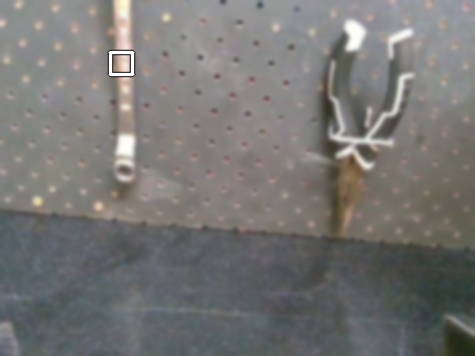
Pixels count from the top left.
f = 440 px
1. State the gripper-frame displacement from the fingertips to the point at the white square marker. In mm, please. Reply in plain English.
85 mm to the left, 13 mm up and 242 mm forward, relative to the hand.
